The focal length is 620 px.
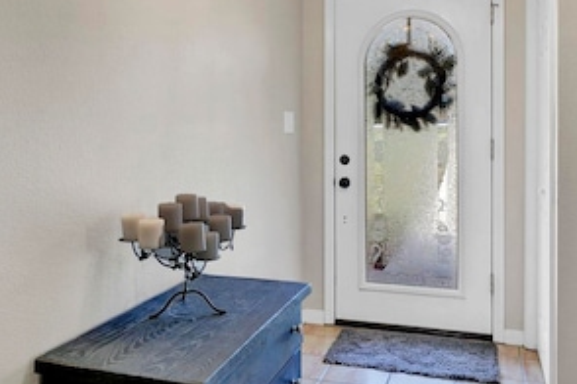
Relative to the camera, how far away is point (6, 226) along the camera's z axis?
143 centimetres

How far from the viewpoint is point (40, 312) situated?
156cm

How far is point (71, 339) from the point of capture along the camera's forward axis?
1.69 m

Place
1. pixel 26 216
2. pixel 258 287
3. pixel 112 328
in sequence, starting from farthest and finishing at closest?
pixel 258 287 > pixel 112 328 > pixel 26 216

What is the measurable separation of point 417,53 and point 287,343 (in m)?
2.14

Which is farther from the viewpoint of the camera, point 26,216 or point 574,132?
point 574,132

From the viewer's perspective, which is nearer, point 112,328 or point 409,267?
point 112,328

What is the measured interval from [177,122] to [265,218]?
105 cm

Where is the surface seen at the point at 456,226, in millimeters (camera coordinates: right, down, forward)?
(955, 184, 3623)

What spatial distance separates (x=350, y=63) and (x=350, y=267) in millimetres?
1228

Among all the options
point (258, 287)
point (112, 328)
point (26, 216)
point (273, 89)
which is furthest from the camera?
point (273, 89)

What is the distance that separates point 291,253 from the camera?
360 centimetres

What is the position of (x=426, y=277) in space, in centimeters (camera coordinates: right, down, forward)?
(80, 48, 370)

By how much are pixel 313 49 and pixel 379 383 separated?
190 cm

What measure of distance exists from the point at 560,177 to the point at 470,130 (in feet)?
4.92

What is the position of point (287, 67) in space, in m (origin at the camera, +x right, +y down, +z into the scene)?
(-0.01, -0.72, 3.49)

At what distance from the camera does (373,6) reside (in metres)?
3.60

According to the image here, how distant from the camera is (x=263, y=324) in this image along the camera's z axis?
1.81 meters

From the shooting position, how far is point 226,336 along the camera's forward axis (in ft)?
5.57

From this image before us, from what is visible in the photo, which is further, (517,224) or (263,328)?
(517,224)

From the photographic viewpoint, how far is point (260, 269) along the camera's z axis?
306 centimetres

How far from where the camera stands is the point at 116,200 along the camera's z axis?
1881 millimetres

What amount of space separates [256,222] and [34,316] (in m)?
1.56
